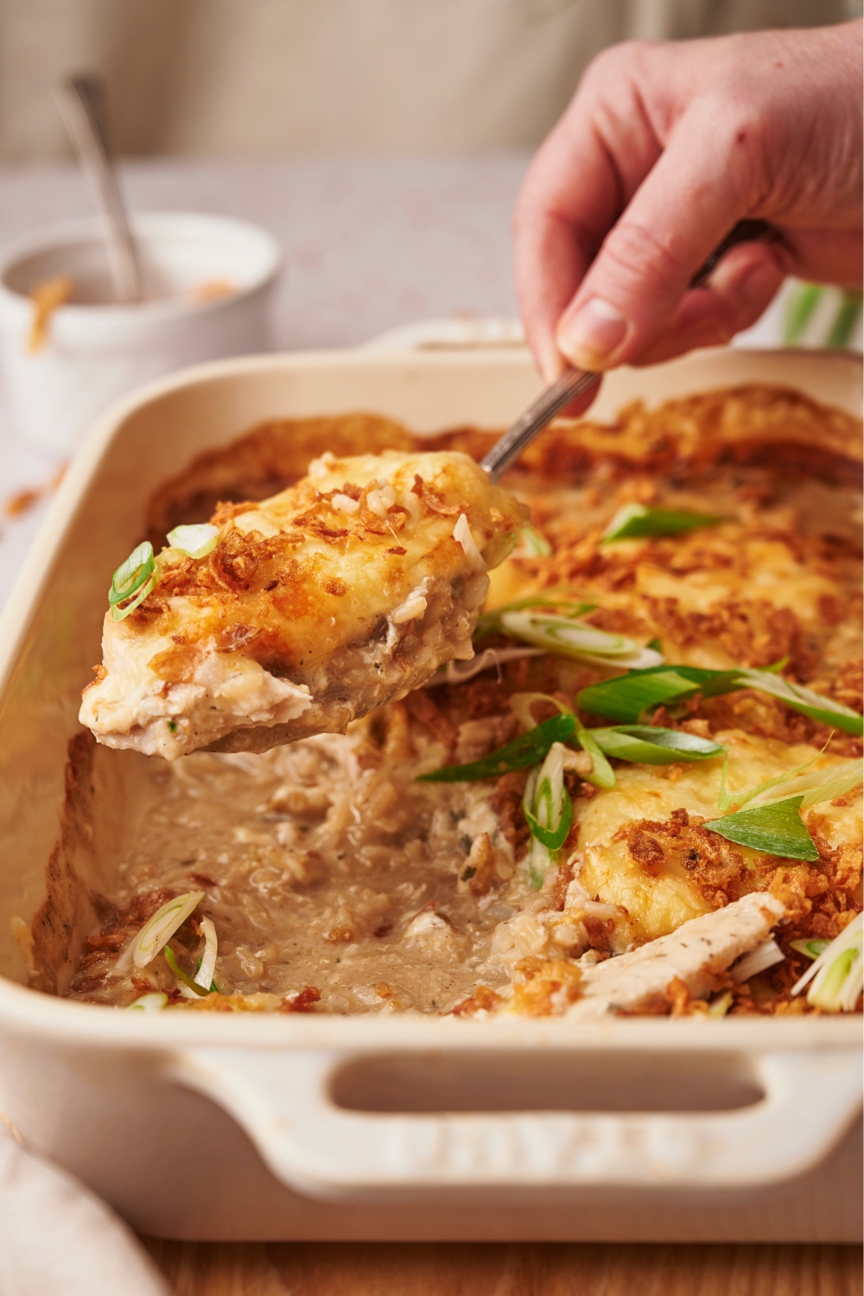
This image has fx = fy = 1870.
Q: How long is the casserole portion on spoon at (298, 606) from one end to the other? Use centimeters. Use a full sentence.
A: Lengthwise, the casserole portion on spoon at (298, 606) comes in at around 10.2 cm.
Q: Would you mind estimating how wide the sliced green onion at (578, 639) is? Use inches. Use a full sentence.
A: Edge to edge, the sliced green onion at (578, 639) spans 0.3 in.
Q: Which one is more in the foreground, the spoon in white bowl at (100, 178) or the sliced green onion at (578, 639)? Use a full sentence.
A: For the spoon in white bowl at (100, 178) versus the sliced green onion at (578, 639), closer to the camera is the sliced green onion.
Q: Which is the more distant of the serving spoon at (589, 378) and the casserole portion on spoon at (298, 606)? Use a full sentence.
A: Between the serving spoon at (589, 378) and the casserole portion on spoon at (298, 606), the greater distance from the camera belongs to the serving spoon.
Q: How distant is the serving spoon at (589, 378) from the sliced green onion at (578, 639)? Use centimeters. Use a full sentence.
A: A string stretched from the sliced green onion at (578, 639) to the serving spoon at (589, 378) would measure 8.0 cm.
